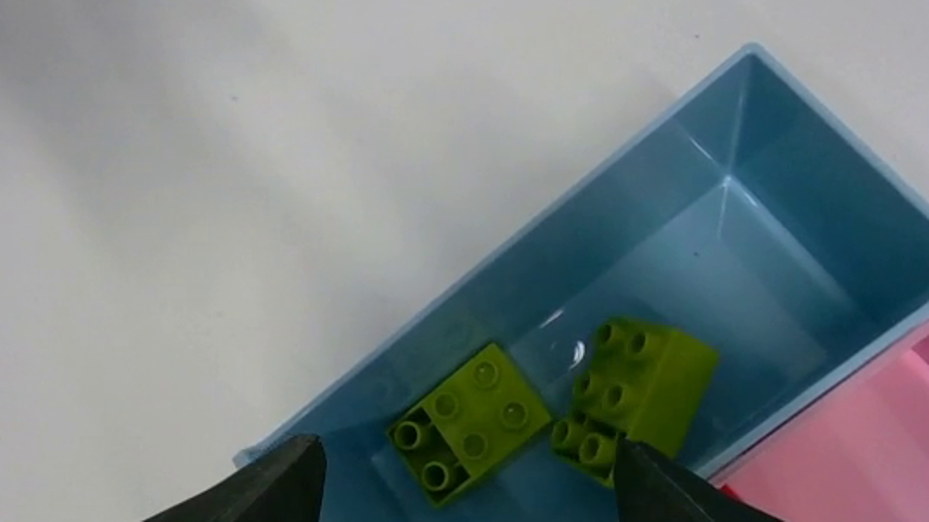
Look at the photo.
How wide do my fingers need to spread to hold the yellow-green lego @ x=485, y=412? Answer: 0.03 m
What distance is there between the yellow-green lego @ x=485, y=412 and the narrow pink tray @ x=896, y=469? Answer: 0.12 m
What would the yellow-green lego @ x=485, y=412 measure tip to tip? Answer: 0.05 m
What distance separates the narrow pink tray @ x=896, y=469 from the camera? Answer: 0.20 m
